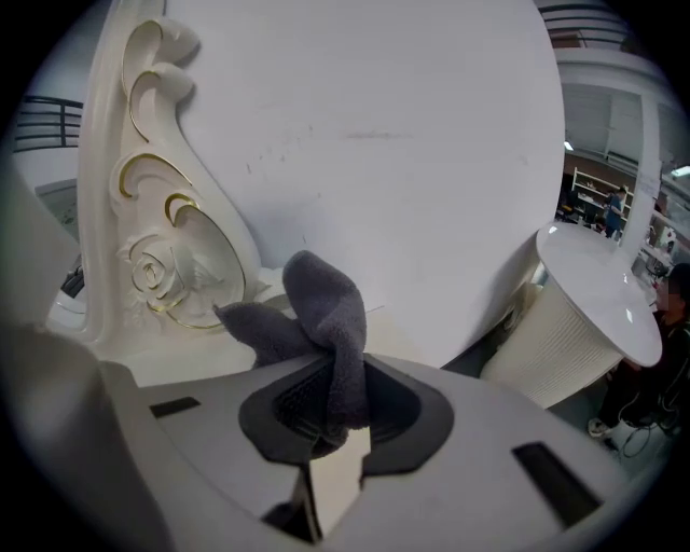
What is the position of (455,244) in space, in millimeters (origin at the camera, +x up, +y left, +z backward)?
(61, -215, -289)

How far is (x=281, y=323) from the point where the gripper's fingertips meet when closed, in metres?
0.045

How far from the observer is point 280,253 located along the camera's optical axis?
0.193 metres

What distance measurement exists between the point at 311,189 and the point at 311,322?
0.476 ft

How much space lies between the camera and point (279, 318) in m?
0.115

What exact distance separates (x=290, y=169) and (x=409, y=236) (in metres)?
0.190

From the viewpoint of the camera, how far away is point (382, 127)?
6.28 inches

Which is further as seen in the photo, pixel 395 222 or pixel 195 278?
pixel 395 222

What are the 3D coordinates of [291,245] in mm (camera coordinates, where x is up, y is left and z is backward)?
(36, 69, -193)

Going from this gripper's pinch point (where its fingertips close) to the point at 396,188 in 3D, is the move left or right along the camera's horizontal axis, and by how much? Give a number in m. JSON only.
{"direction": "right", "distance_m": 0.073}

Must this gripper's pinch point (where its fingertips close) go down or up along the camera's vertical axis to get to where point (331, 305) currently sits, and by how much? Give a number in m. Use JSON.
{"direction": "up", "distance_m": 0.032}

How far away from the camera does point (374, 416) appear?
8.4 centimetres

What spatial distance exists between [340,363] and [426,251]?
0.809ft

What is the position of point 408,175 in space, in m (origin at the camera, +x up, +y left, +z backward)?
(0.137, -0.083, -0.197)

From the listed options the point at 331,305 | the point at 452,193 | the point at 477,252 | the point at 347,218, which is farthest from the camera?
the point at 477,252

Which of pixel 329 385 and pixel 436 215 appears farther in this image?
pixel 436 215

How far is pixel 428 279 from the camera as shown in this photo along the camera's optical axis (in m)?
0.306

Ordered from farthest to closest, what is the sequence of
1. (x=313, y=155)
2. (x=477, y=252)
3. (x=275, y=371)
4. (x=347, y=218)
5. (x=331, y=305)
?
(x=477, y=252) → (x=347, y=218) → (x=313, y=155) → (x=331, y=305) → (x=275, y=371)

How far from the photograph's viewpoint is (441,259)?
0.961 feet

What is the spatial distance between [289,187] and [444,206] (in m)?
0.241

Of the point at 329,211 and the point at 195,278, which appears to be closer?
the point at 195,278

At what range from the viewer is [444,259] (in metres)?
0.297

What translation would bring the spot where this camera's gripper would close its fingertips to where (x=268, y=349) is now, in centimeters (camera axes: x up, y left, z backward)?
(-0.3, 5.1, -0.2)

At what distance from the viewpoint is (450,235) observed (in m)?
0.274

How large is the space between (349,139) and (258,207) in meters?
0.130

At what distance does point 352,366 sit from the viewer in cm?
9.2

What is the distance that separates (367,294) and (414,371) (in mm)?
194
